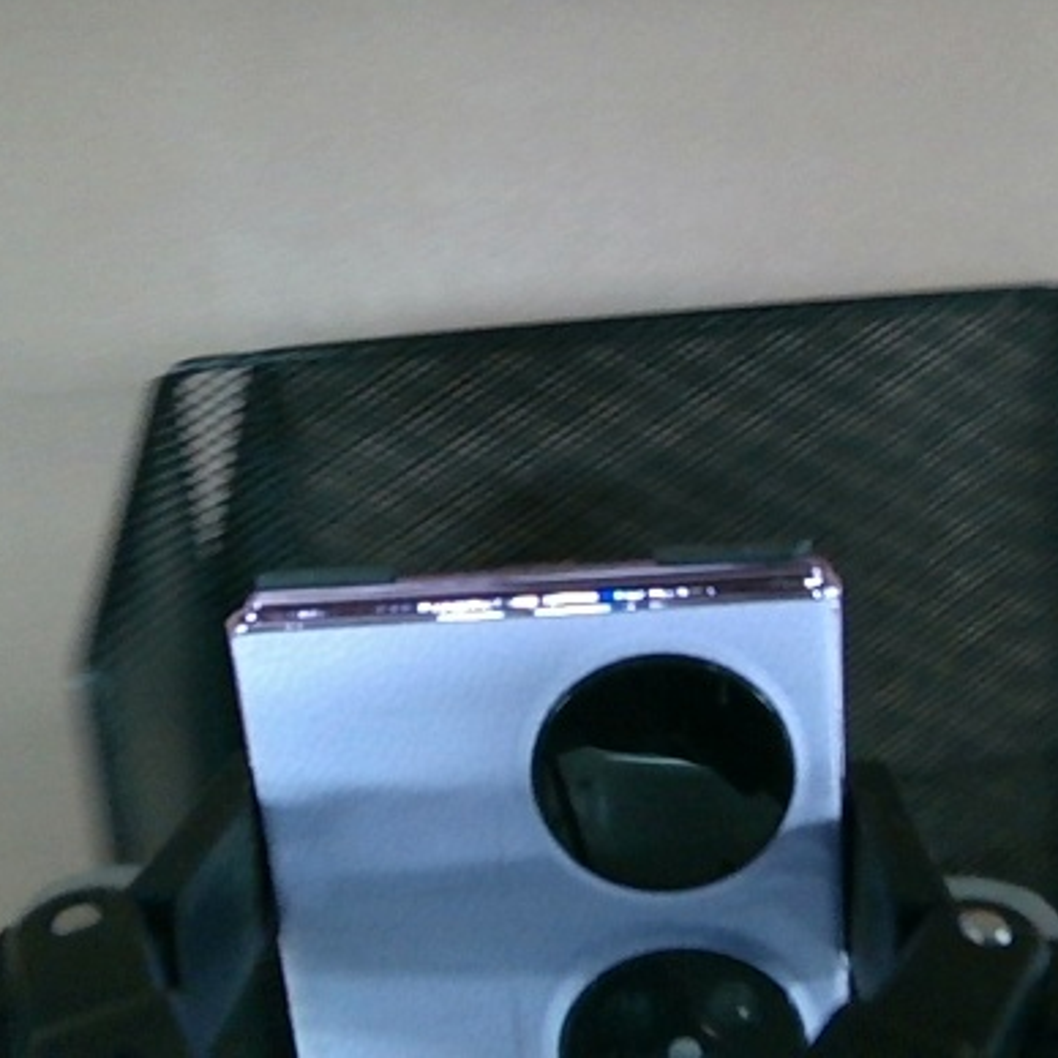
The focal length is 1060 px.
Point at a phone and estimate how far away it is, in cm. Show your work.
Location: (546, 786)
Endpoints: (263, 823), (841, 804)
Size in the image = sqrt((841 - 263)^2 + (823 - 804)^2) = 578 px
True size: about 7.4 cm
Depth = focal length * true size / size in the image = 1060 * 7.4 / 578 = 13.6 cm
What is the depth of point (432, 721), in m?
0.132
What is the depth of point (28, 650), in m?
0.297
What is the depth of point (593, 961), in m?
0.138
